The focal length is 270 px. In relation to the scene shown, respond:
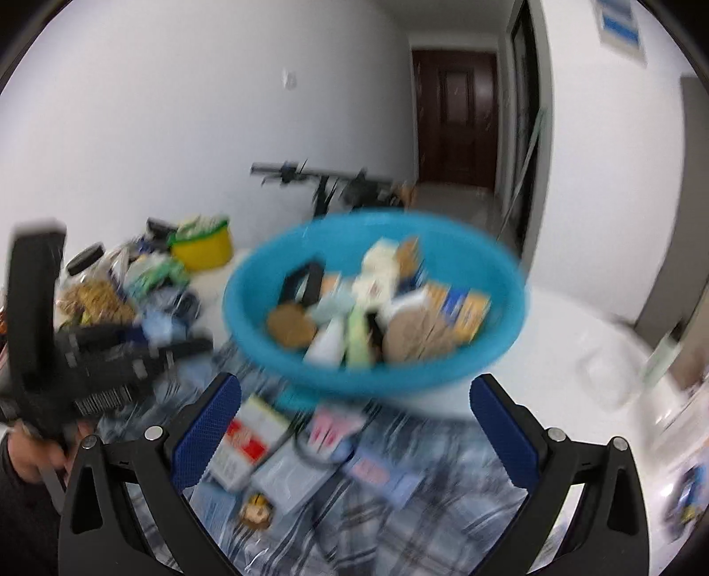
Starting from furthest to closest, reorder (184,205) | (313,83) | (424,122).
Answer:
(424,122)
(313,83)
(184,205)

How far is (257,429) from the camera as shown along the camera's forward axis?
221mm

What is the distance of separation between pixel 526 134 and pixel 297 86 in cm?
210.8

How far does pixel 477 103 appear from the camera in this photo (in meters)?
2.75

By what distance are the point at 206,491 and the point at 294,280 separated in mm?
296

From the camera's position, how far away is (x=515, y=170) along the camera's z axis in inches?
94.80

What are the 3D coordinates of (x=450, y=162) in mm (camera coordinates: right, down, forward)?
(1411, -1946, 3449)

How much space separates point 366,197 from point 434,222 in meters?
0.93

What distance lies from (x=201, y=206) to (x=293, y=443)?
0.90 meters

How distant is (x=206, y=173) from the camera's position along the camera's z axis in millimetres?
797

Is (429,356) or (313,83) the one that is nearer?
(429,356)

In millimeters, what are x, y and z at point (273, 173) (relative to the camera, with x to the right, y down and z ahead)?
(-262, -399, 801)

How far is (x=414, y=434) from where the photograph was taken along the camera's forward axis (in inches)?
9.00

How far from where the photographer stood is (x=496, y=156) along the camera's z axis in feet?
10.15

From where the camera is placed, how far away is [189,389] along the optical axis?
0.919 feet

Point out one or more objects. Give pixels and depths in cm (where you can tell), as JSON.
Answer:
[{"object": "basin", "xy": [266, 337]}, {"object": "cloth", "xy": [399, 510], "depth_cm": 17.0}]

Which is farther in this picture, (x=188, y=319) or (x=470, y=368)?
(x=188, y=319)

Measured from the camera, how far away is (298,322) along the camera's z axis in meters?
0.30
